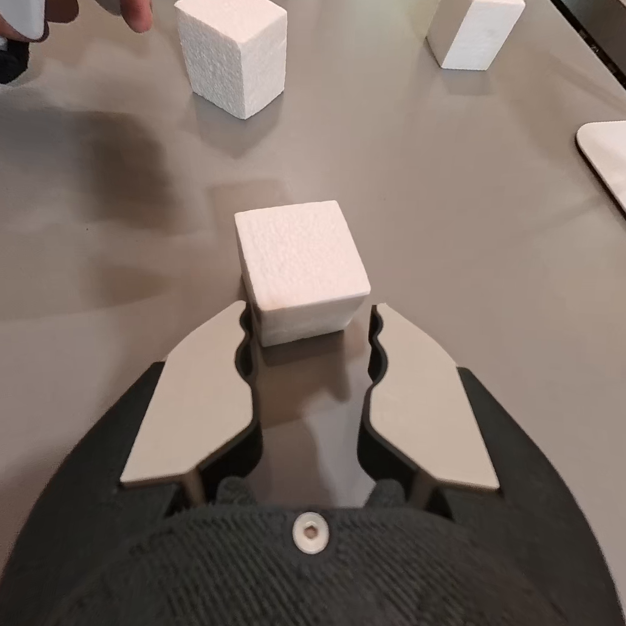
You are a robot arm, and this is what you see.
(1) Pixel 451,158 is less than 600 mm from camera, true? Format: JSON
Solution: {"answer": true}
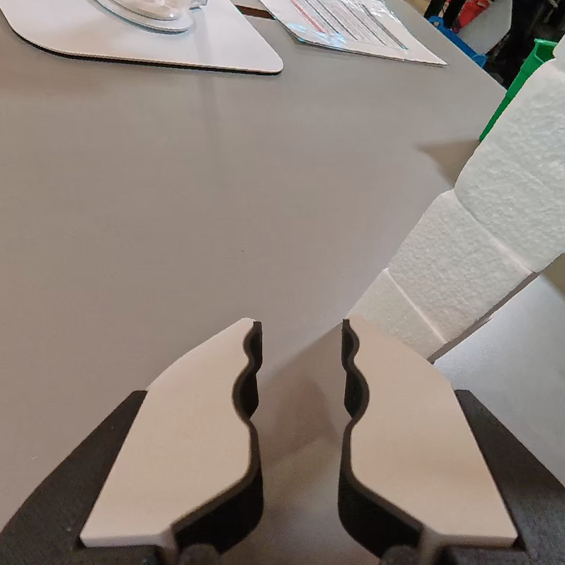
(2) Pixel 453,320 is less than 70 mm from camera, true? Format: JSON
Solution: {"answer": false}
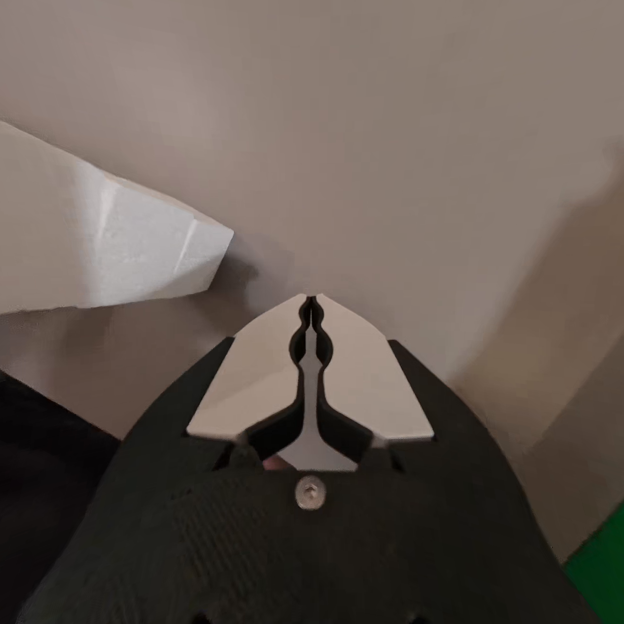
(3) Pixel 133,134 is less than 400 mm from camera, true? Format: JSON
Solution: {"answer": true}
